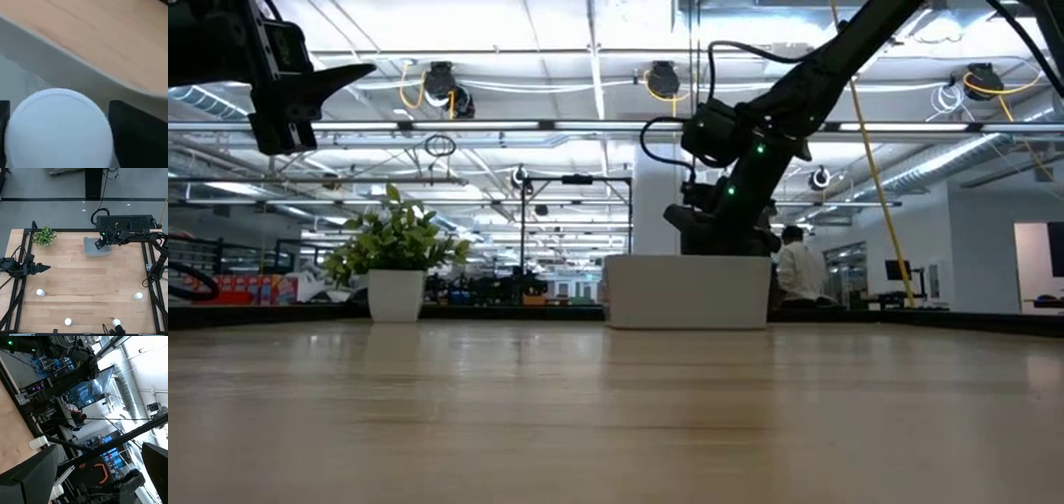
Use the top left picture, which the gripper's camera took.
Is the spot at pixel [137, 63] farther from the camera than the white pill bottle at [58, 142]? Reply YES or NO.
YES
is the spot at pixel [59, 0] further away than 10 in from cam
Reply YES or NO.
NO
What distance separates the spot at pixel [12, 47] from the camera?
15.6 cm
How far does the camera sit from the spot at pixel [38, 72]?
16.0 cm
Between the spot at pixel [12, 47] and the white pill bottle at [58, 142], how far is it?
8.6 cm
